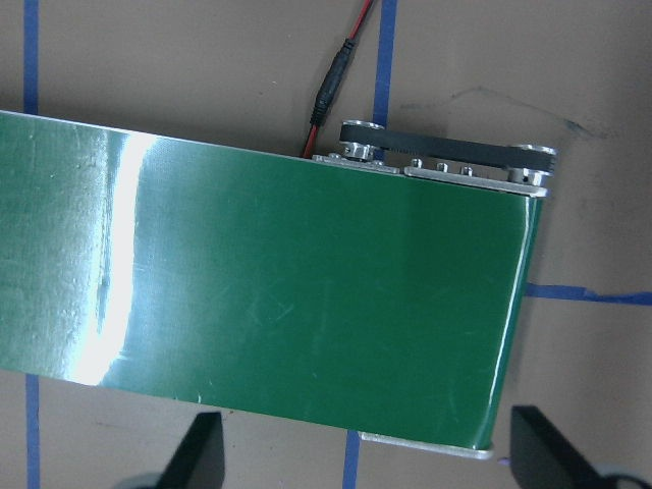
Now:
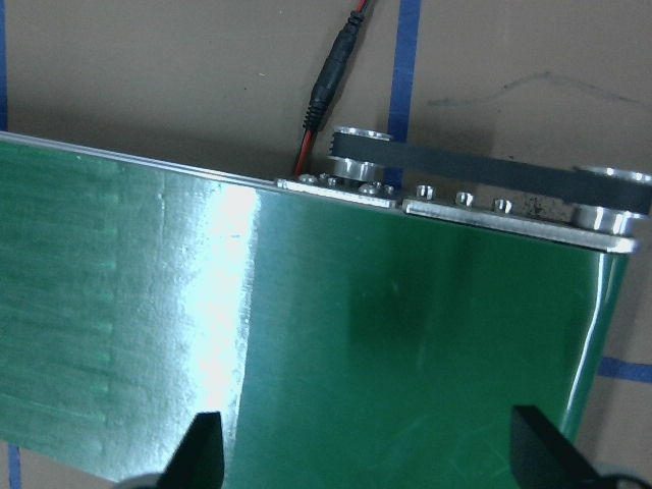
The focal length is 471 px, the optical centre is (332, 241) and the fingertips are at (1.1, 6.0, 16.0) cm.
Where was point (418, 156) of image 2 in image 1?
[405, 140]
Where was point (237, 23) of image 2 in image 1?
[253, 43]
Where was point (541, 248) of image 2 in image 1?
[493, 195]
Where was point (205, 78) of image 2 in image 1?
[226, 84]
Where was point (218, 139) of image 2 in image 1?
[238, 130]
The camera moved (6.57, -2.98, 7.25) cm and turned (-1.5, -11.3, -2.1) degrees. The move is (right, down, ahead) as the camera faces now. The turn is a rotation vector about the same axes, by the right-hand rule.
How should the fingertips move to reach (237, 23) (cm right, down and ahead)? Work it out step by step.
In image 1: (253, 43)
Lens distortion: small
Without the rotation = (253, 43) rotated by (1.5, 11.3, 2.1) degrees = (354, 30)
Parallax in x = 354 - 237 = 117 px
Pixels from centre = 354 - 332 = 22 px
Depth = (focal length * move right - pixels from centre * move ahead) / parallax = (471 * 6.57 - 22 * 7.25) / 117 = (3094.47 - 159.5) / 117 = 2934.97 / 117 = 25.1 cm
Right of the camera = (x - centre x) * depth / focal length = (237 - 332) * 25.1 / 471 = -5.1 cm
Down from the camera = (y - centre y) * depth / focal length = (23 - 241) * 25.1 / 471 = -11.6 cm
From the fingertips = (right, down, depth) - fingertips = (-5.1, -11.6, 25.1) - (1.1, 6.0, 16.0) = (-6.2, -17.6, 9.1) cm
Between the fingers? no
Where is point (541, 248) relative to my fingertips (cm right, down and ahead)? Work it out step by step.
In image 1: (493, 195)
Lens distortion: small
Without the rotation = (493, 195) rotated by (1.5, 11.3, 2.1) degrees = (609, 186)
Parallax in x = 609 - 541 = 68 px
Pixels from centre = 609 - 332 = 277 px
Depth = (focal length * move right - pixels from centre * move ahead) / parallax = (471 * 6.57 - 277 * 7.25) / 68 = (3094.47 - 2008.25) / 68 = 1086.22 / 68 = 16.0 cm
Right of the camera = (x - centre x) * depth / focal length = (541 - 332) * 16.0 / 471 = 7.1 cm
Down from the camera = (y - centre y) * depth / focal length = (248 - 241) * 16.0 / 471 = 0.2 cm
From the fingertips = (right, down, depth) - fingertips = (7.1, 0.2, 16.0) - (1.1, 6.0, 16.0) = (6.0, -5.8, 0.0) cm
Between the fingers? no
